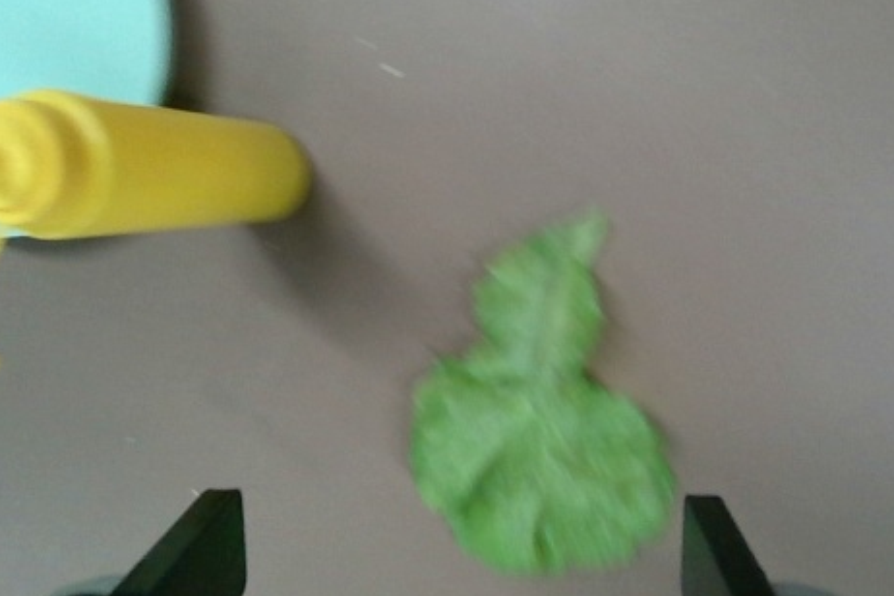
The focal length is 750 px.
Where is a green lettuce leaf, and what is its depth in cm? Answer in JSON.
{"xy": [546, 473], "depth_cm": 34.0}
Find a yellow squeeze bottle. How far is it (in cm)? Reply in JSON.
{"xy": [47, 163], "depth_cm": 21.8}
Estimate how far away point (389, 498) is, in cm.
36.7
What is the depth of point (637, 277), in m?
0.34
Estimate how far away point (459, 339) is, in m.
0.35
